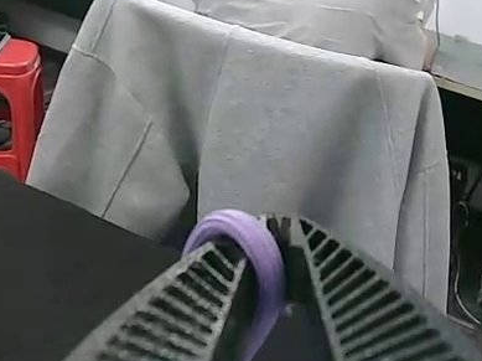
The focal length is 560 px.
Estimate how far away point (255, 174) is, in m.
0.737
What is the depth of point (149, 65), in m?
0.752
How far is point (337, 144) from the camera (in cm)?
74.3
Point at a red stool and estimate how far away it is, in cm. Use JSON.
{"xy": [14, 73], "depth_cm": 172.9}
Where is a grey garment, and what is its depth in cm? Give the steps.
Location: (170, 96)
Endpoints: (56, 91), (447, 200)
Size in pixels = √((447 − 56)² + (200 − 91)²) = 406 px
Physical size ≈ 56.5 cm
Depth = focal length × physical size ÷ size in pixels = 560 × 56.5 ÷ 406 = 77.9 cm
